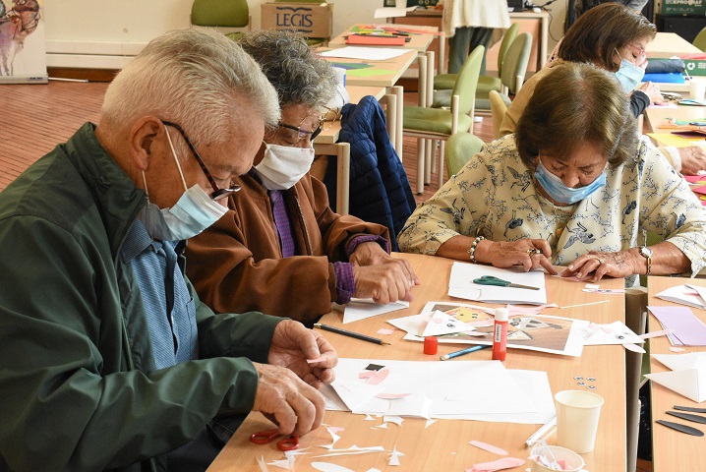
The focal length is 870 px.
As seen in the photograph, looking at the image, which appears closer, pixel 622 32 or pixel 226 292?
pixel 226 292

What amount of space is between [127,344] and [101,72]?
908 centimetres

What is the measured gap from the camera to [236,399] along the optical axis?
1400 mm

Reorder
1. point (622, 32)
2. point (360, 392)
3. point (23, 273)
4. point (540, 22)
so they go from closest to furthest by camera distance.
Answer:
point (23, 273) → point (360, 392) → point (622, 32) → point (540, 22)

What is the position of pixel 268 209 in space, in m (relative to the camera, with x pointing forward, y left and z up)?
(2.26, 0.22, 0.07)

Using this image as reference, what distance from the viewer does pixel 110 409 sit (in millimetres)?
1290

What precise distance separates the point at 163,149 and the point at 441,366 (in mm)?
713

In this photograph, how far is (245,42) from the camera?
2.20 m

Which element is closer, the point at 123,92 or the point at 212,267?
the point at 123,92

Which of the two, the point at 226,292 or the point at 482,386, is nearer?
the point at 482,386

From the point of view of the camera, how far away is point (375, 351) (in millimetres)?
1826

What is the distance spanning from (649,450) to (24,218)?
2.09 meters

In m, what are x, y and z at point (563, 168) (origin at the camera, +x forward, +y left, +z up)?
(2.34, -0.57, 0.18)

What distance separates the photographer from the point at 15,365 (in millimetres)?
1248

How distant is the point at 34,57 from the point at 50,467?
893 cm

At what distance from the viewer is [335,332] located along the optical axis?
6.30ft

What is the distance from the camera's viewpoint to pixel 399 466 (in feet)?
4.51

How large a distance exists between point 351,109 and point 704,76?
3056 mm

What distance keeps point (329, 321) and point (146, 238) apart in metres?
0.63

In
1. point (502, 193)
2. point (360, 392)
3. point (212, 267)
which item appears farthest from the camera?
point (502, 193)

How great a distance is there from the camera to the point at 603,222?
2.47 m

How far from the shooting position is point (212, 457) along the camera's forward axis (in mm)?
1694

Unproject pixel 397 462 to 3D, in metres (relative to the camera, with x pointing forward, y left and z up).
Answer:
(1.38, -0.07, -0.36)
